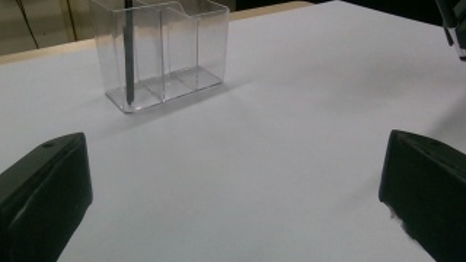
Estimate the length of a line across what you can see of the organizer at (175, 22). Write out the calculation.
Real size: about 13.0 cm
Opposite edges: (99, 55), (226, 34)
Size in the image = sqrt((226 - 99)^2 + (55 - 34)^2) = 129 px
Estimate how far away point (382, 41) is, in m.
0.498
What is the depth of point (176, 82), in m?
0.324
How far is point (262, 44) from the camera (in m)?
0.476
